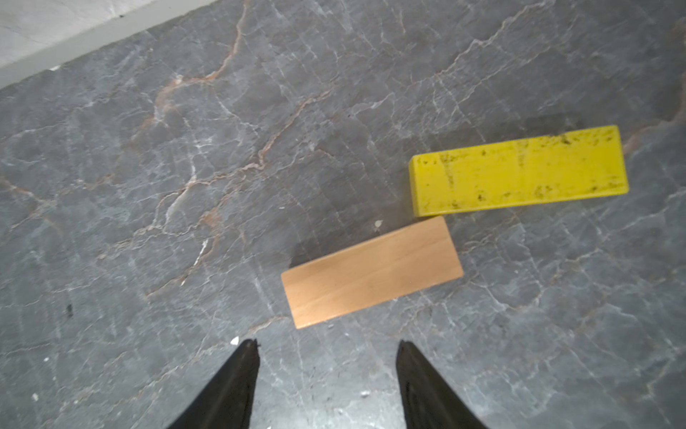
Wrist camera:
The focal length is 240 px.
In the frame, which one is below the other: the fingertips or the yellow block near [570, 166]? the fingertips
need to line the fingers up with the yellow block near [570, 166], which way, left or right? right
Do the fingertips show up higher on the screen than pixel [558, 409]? yes
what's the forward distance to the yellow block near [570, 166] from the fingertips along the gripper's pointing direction 0.048m
